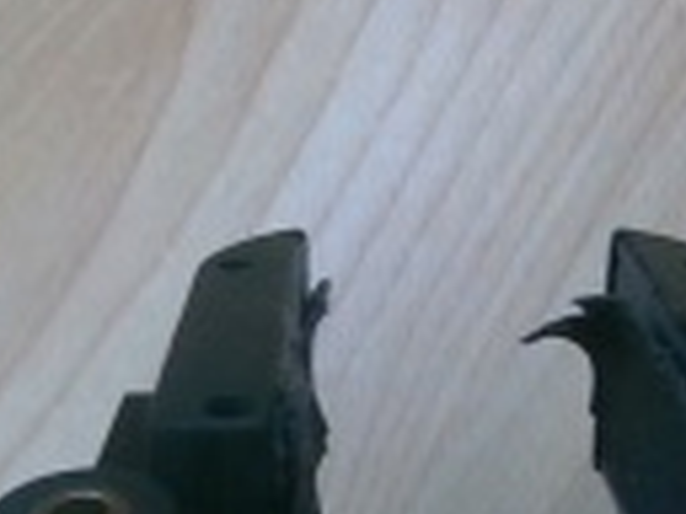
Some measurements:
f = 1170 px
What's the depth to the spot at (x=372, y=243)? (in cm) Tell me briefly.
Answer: The camera depth at the spot at (x=372, y=243) is 16.0 centimetres.
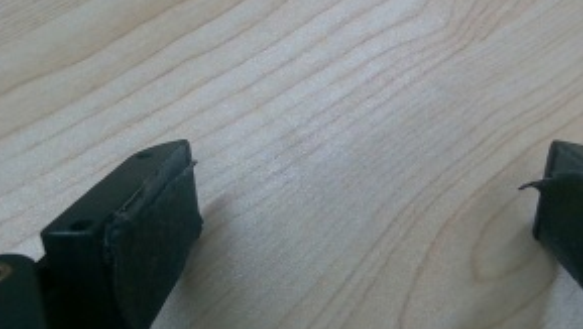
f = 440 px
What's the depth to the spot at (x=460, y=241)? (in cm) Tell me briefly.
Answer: The camera depth at the spot at (x=460, y=241) is 9.7 centimetres.
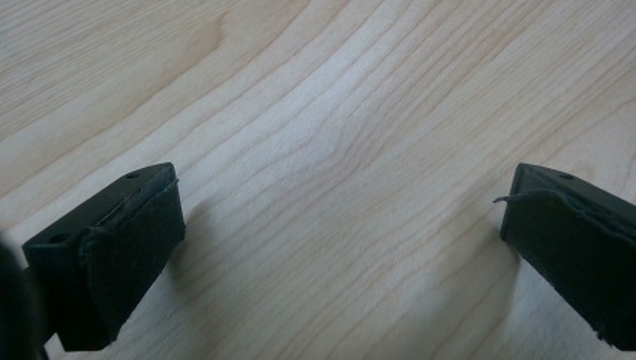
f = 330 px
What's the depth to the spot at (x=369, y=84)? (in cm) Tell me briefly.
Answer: The camera depth at the spot at (x=369, y=84) is 11.7 centimetres.
